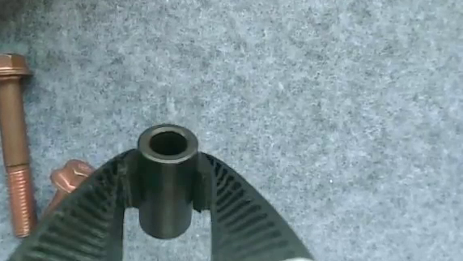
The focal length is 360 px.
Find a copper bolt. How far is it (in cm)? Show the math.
Position in the image: (5, 69)
Edge pixels: (0, 54), (35, 209)
Size in the image = sqrt((35 - 0)^2 + (209 - 54)^2) = 159 px
Actual size ≈ 6.4 cm
Depth = focal length * actual size / size in the image = 360 * 6.4 / 159 = 14.5 cm
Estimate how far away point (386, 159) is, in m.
0.15
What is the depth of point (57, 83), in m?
0.16
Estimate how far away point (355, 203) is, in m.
0.15
